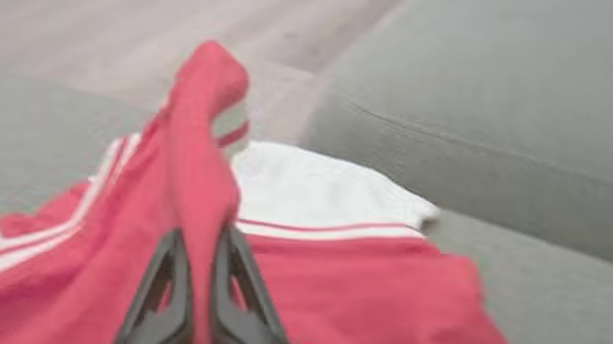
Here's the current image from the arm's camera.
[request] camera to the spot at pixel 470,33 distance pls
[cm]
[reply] 50
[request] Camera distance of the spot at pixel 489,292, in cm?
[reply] 24
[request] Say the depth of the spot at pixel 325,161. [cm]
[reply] 29
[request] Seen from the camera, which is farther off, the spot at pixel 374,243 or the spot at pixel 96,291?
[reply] spot at pixel 374,243
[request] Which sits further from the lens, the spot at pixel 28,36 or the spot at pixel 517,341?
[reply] spot at pixel 28,36
